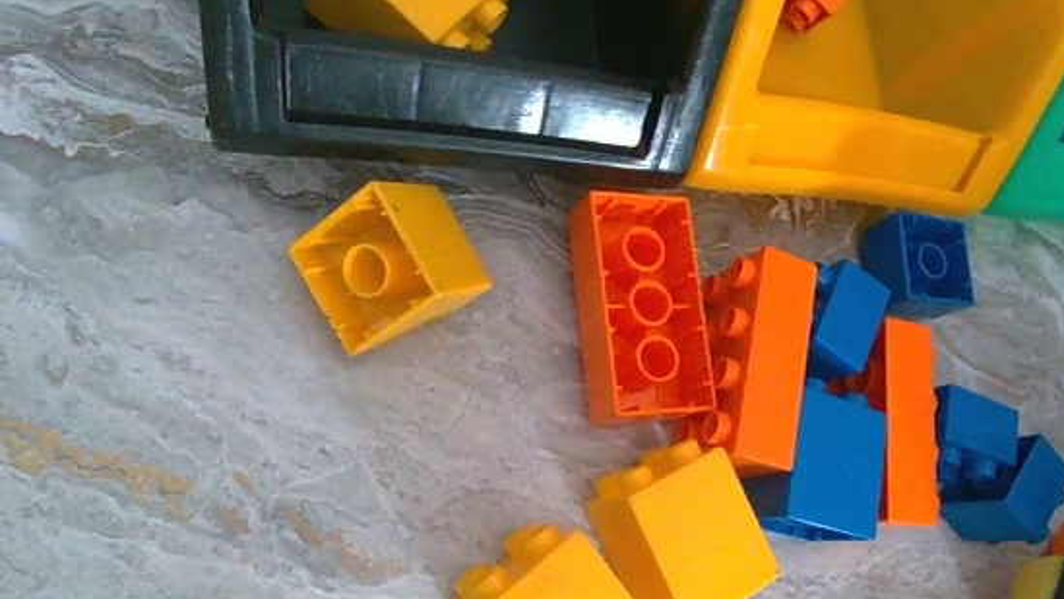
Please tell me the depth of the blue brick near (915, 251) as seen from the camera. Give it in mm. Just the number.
264

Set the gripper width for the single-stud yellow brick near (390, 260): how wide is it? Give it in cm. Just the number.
4.1

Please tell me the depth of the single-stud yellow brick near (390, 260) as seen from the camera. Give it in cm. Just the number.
18.4

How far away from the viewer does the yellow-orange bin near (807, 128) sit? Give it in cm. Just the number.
22.2

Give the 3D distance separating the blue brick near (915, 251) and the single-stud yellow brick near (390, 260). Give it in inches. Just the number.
7.0

